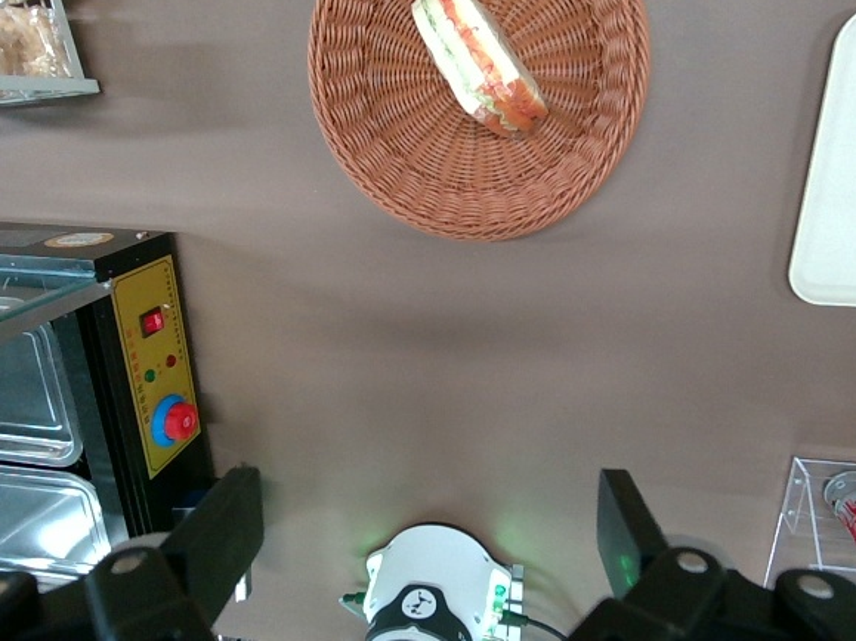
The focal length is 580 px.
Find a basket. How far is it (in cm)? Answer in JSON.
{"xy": [442, 183], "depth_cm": 56.2}
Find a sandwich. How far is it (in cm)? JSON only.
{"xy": [476, 52], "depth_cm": 43.3}
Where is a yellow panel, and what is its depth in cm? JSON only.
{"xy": [147, 374], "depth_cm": 60.2}
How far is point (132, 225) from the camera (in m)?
0.643
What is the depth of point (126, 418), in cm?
58.7
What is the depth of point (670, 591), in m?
0.096
